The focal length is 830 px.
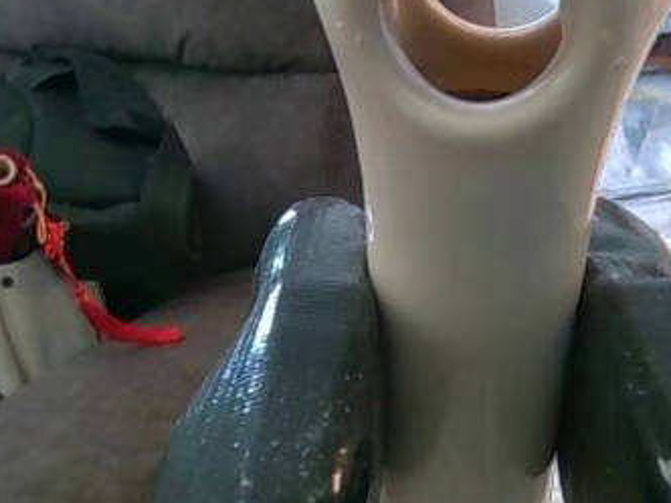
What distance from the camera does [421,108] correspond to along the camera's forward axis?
0.204 ft

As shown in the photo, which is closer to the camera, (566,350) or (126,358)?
(566,350)

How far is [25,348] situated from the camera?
32.09 inches

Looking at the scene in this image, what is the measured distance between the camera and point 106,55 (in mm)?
924

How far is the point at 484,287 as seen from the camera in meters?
0.07

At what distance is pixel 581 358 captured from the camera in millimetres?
77

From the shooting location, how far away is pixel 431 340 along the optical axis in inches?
2.92

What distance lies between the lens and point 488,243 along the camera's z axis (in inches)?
2.62

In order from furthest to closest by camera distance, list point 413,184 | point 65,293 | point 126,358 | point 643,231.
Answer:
point 65,293
point 126,358
point 643,231
point 413,184

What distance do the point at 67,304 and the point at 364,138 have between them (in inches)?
31.53

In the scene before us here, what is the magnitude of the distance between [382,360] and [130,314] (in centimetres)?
73.1

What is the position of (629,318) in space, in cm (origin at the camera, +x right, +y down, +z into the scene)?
(2.6, 0.6, 7.0)

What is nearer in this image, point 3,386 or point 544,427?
point 544,427

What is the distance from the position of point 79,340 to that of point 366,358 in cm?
81.2

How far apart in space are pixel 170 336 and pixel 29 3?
0.49 metres

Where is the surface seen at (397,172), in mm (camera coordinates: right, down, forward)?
(5, -6, 67)

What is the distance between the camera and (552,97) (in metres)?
0.06
